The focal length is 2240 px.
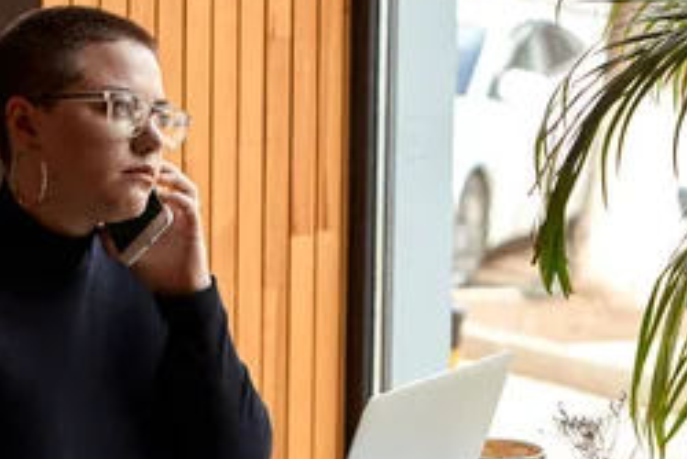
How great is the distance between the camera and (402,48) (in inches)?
150

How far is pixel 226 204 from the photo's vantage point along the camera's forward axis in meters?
3.72

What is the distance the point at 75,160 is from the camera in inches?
109

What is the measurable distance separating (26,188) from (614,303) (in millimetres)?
1057

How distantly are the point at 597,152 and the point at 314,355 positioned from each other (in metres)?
0.78

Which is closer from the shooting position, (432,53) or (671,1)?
(671,1)

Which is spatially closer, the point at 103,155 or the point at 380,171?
the point at 103,155

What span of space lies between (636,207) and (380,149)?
59cm

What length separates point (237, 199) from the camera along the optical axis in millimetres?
3737

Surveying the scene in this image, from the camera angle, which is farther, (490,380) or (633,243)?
(633,243)

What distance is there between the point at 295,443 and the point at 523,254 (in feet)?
1.68

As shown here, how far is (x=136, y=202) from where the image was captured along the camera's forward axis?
9.14 feet

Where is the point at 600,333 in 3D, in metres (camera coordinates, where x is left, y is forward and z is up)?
(-0.40, 3.50, -0.16)

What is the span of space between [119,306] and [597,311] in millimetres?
881

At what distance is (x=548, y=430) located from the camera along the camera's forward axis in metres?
3.62

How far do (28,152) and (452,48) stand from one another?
120 centimetres

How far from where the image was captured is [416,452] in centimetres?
261

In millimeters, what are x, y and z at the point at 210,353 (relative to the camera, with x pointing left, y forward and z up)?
(171, 2917, -159)

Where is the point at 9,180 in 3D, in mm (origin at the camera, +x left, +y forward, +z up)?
(414, 2822, 62)

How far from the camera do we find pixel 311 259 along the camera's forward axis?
3.84 meters

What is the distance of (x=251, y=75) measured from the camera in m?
3.72
